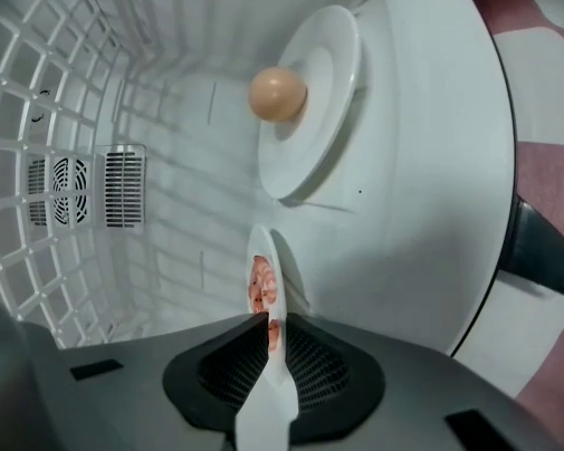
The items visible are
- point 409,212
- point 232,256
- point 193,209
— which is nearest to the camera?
point 409,212

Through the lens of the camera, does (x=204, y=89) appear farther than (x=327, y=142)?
Yes

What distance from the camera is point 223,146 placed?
0.19 m

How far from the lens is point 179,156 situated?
0.17m

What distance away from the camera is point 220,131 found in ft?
0.59

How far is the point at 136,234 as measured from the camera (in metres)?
0.17

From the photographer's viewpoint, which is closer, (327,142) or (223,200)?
(327,142)

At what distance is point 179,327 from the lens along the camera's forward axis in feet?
0.64

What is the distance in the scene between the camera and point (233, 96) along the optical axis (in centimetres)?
17.5

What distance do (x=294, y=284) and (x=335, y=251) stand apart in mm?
60

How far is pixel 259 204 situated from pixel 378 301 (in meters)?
0.17

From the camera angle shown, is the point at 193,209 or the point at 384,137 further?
the point at 193,209

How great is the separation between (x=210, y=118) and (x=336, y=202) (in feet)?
0.59

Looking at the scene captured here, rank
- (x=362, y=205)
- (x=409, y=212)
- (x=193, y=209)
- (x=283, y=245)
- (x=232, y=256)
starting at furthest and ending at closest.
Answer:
1. (x=232, y=256)
2. (x=193, y=209)
3. (x=283, y=245)
4. (x=362, y=205)
5. (x=409, y=212)

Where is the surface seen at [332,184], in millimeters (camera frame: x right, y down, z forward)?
(30, -24, 97)

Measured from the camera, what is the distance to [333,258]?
9.6cm

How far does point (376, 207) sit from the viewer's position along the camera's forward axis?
0.07 m

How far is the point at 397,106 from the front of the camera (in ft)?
0.19

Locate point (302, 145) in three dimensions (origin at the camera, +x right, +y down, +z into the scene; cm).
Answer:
(1.5, -5.8, 11.7)

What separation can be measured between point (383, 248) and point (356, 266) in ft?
0.06

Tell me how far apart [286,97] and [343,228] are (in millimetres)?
98

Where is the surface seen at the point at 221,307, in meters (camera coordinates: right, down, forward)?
(-0.089, 0.120, 0.224)
